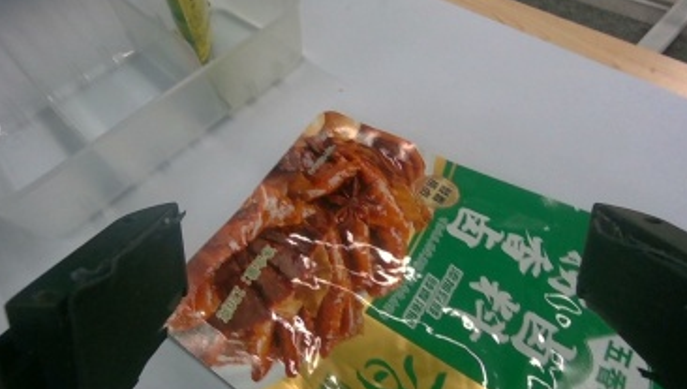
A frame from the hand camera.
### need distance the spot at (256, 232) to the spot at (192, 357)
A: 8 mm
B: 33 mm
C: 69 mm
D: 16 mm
C: 69 mm

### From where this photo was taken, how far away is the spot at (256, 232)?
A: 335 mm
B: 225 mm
B: 225 mm

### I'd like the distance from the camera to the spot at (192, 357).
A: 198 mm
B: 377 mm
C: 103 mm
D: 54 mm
A: 198 mm

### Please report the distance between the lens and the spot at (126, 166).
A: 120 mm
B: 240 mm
B: 240 mm

